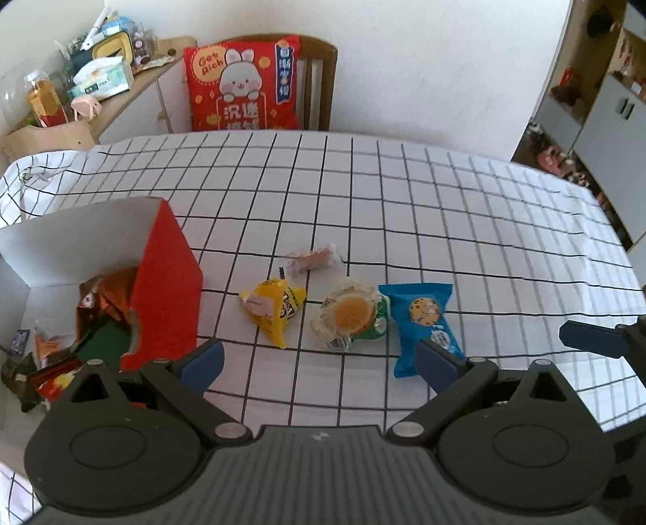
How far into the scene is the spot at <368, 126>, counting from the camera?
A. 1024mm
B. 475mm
A.

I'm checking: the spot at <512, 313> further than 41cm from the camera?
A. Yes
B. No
B.

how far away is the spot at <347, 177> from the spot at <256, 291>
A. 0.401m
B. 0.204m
B.

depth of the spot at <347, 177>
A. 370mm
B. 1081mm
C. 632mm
A.

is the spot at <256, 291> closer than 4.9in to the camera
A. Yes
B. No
B.

